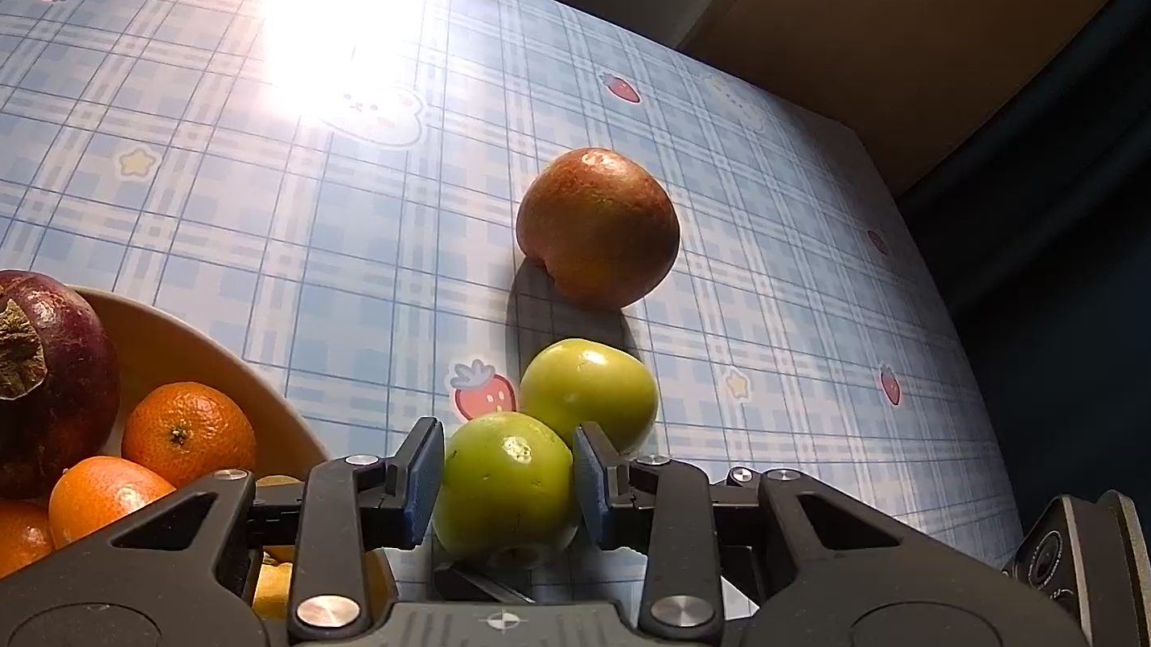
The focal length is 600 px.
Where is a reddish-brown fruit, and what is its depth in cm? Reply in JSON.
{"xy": [598, 225], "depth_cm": 21.6}
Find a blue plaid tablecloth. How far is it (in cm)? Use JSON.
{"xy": [195, 109], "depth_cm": 22.3}
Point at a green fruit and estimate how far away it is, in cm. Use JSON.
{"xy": [506, 486], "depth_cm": 14.3}
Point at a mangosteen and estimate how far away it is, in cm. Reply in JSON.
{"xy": [14, 382], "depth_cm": 9.7}
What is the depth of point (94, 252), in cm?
17.4
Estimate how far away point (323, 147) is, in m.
0.242
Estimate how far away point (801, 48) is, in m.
0.538
